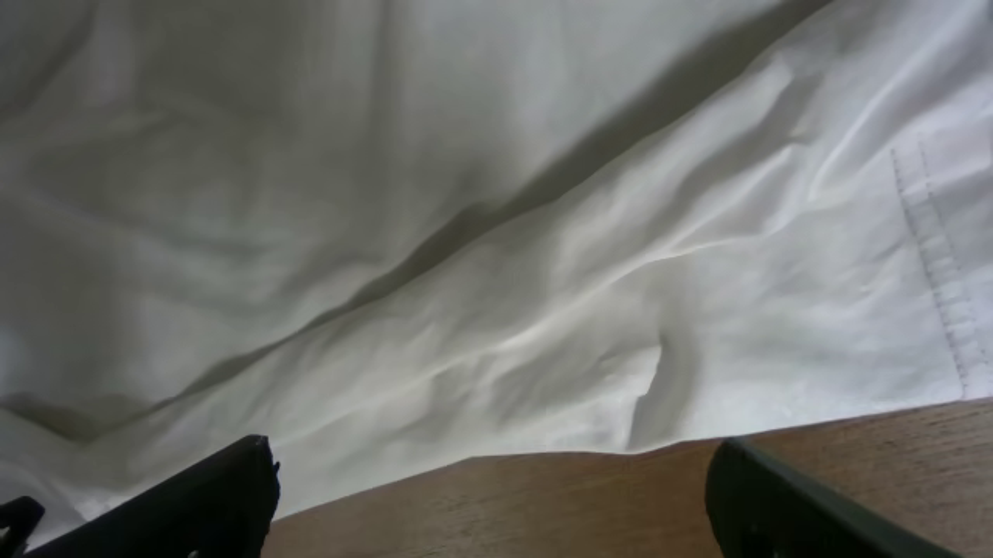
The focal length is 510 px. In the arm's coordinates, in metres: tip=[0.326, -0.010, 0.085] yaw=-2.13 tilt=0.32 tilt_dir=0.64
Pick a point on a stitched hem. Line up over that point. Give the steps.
Stitched hem: pixel (931, 247)
Spot straight below the gripper: (570, 299)
Offset right in the image ≈ 0.101 m
Offset up in the image ≈ 0.027 m
Image right, in the arm's axes = (cos(yaw), sin(yaw)) = (cos(-2.13), sin(-2.13)) = (-0.531, -0.848)
Image up, in the arm's axes = (-sin(yaw), cos(yaw)) = (0.848, -0.531)
Move = offset right · image right + offset up · image up = 0.101 · (-0.531, -0.848) + 0.027 · (0.848, -0.531) = (-0.031, -0.100) m
New position = tip + move = (0.326, -0.010) + (-0.031, -0.100) = (0.295, -0.110) m
Length of the move = √((-0.031)² + (-0.100)²) = 0.105 m
Lined up before moving (within 0.02 m)? 0.105 ≥ 0.02, so no
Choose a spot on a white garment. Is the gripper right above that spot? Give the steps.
White garment: pixel (512, 295)
Spot straight below the gripper: (570, 299)
Offset right in the image ≈ -0.021 m
Offset up in the image ≈ -0.002 m
Image right, in the arm's axes = (cos(yaw), sin(yaw)) = (cos(-2.13), sin(-2.13)) = (-0.531, -0.848)
Image up, in the arm's axes = (-sin(yaw), cos(yaw)) = (0.848, -0.531)
Move = offset right · image right + offset up · image up = -0.021 · (-0.531, -0.848) + (-0.002) · (0.848, -0.531) = (0.009, 0.019) m
New position = tip + move = (0.326, -0.010) + (0.009, 0.019) = (0.335, 0.009) m
Length of the move = √(0.009² + 0.019²) = 0.021 m
Lined up (within 0.02 m)? 0.021 ≥ 0.02, so no
